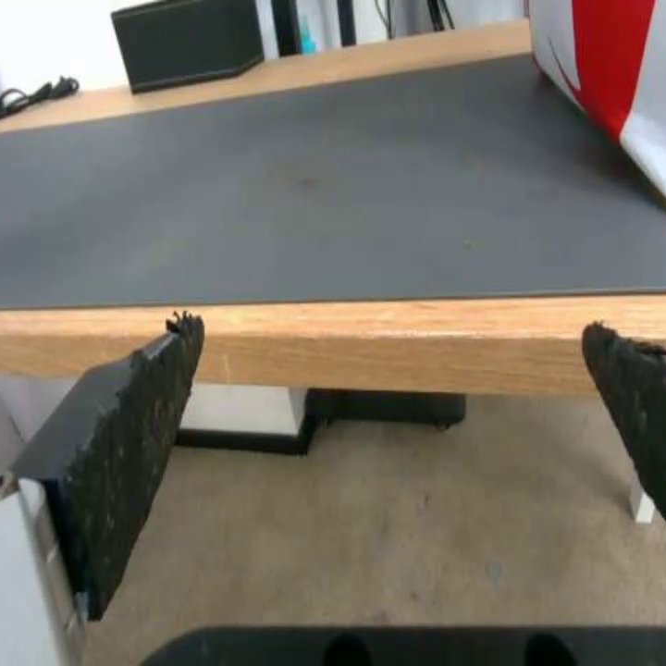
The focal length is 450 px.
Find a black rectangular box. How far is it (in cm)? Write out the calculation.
Position in the image: (177, 43)
Edge pixels: (121, 51), (259, 28)
Apparent size = √((259 - 121)² + (51 - 28)²) = 140 px
True size ≈ 22.7 cm
Depth = focal length × true size / apparent size = 450 × 22.7 / 140 = 73.0 cm
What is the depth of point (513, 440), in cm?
117.2
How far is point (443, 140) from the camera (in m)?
0.357
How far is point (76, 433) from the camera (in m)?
0.080
